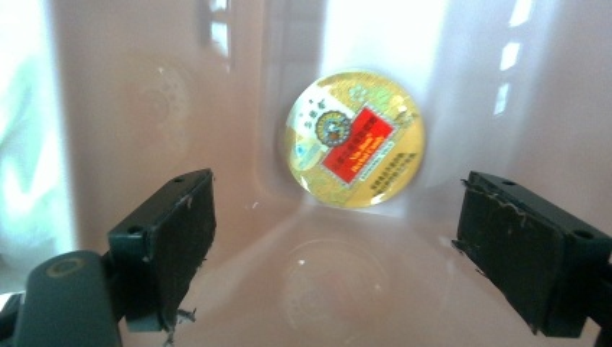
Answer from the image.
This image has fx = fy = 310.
### Find the tin. Give the pixel, then the depth in centimeters.
(354, 148), 16 centimetres

